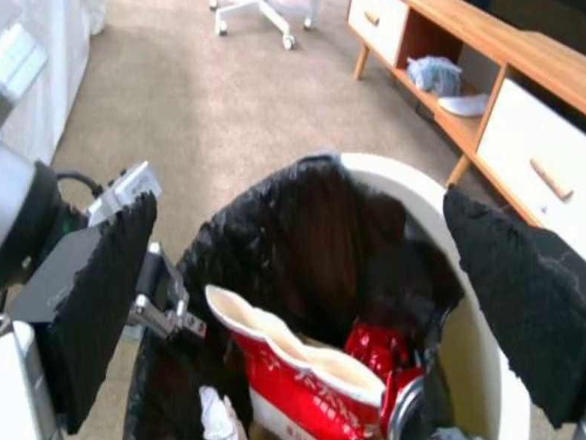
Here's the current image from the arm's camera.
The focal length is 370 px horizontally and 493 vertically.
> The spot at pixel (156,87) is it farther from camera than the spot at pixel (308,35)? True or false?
false
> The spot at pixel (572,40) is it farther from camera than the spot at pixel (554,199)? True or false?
true
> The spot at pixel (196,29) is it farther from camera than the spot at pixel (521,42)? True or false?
true
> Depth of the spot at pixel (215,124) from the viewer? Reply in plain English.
1.30 m or so.
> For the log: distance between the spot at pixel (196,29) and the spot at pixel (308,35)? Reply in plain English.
It's about 0.65 m.
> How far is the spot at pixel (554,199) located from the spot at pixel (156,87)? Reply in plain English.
About 1.31 m apart.
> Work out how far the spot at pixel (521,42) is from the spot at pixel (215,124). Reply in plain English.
It comes to 1.00 m.
